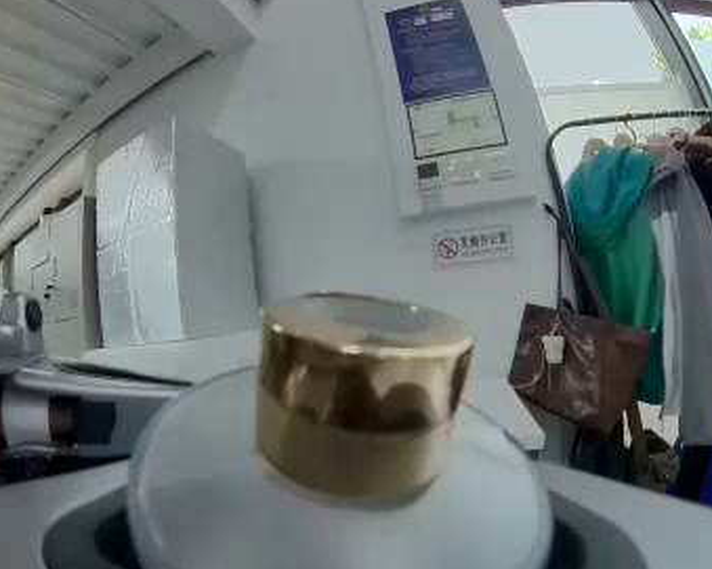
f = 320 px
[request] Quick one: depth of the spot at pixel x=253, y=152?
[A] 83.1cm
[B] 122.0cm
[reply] [B]
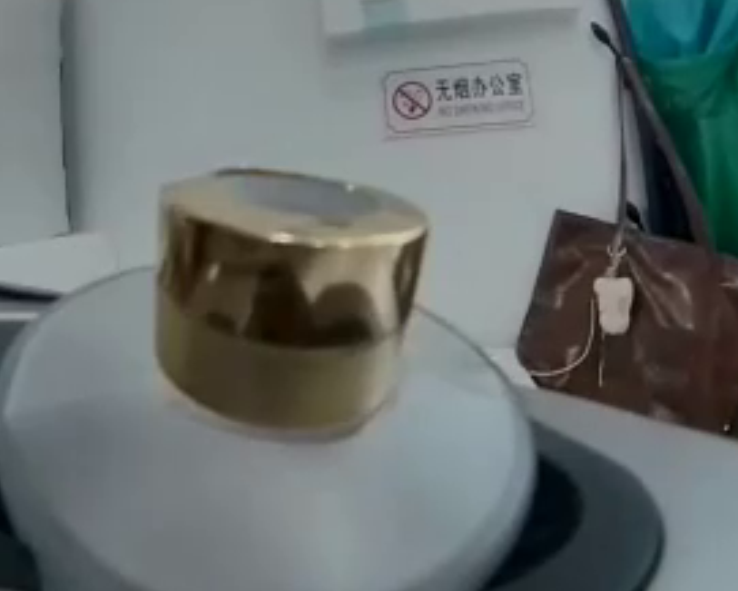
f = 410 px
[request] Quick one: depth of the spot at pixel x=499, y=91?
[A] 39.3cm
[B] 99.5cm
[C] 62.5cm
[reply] [C]
